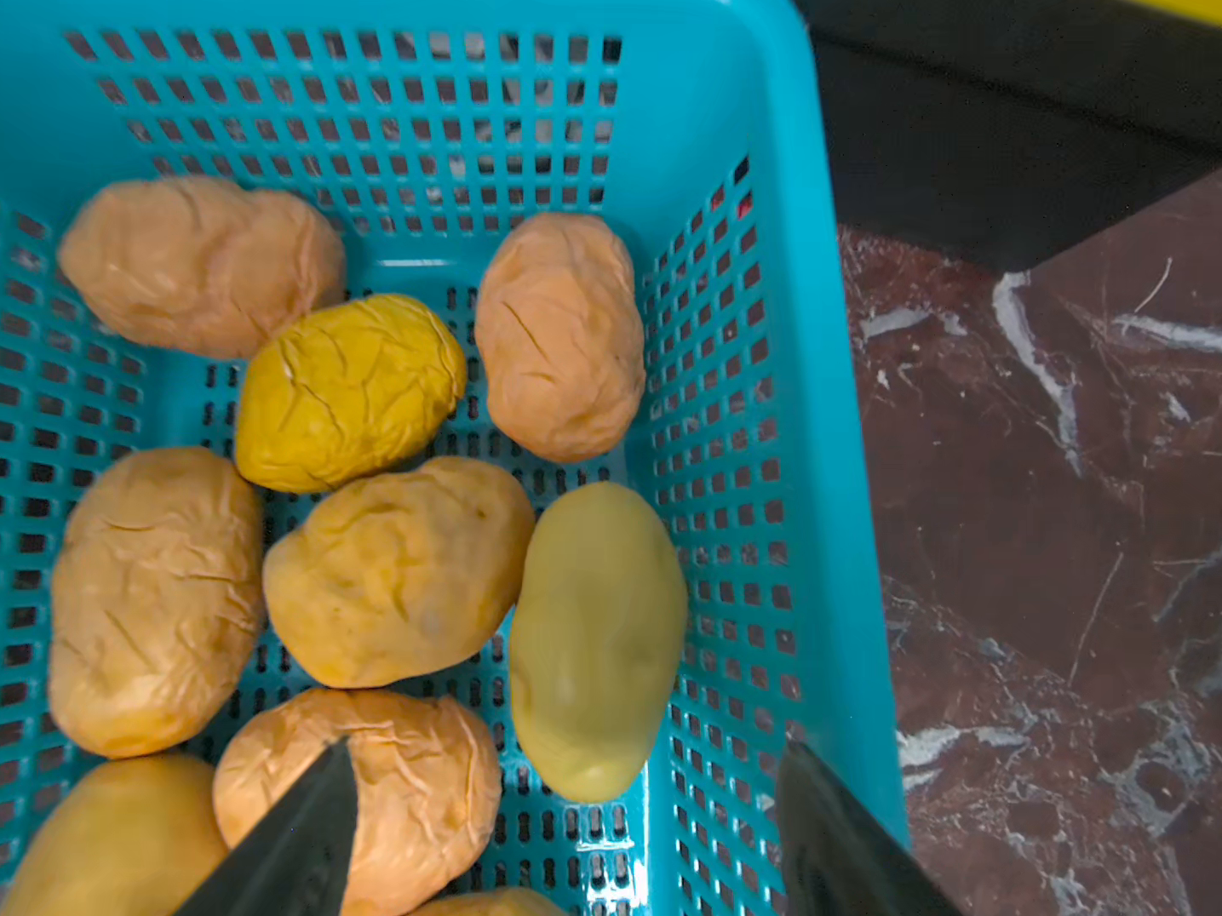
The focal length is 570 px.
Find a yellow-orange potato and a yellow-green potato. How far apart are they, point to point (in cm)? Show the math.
Yellow-orange potato: pixel (420, 745), depth ≈ 17.6 cm
Yellow-green potato: pixel (125, 851), depth ≈ 15.7 cm
Difference in the image plane ≈ 7.8 cm
Depth difference = 17.6 − 15.7 = 1.9 cm
Straight-line distance = √(difference in the image plane² + depth difference²) = √(7.8² + 1.9²) = 8.0 cm
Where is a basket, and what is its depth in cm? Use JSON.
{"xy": [454, 88], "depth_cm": 18.8}
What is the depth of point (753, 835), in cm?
17.2
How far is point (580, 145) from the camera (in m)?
0.204
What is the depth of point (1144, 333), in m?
0.268
